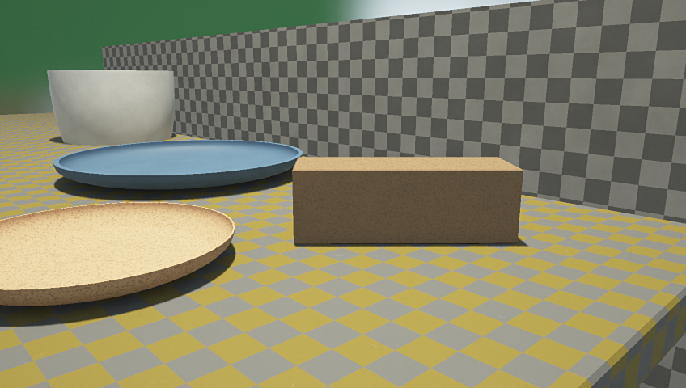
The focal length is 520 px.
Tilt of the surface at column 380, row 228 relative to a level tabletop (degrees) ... 90 degrees
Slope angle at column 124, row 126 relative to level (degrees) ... 81 degrees
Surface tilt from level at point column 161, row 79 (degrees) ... 90 degrees
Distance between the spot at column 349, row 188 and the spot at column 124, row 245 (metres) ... 0.149m
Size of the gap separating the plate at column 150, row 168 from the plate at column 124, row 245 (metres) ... 0.073m
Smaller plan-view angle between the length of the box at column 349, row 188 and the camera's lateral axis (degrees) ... 1 degree
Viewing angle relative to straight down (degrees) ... 77 degrees
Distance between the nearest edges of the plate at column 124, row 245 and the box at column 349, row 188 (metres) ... 0.038m
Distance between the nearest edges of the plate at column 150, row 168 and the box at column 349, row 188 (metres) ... 0.115m
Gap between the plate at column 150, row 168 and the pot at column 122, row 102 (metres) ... 0.174m
